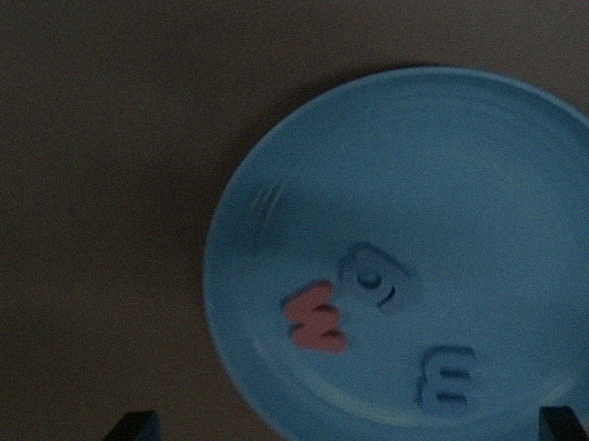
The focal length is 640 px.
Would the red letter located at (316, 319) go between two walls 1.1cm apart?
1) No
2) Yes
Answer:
1
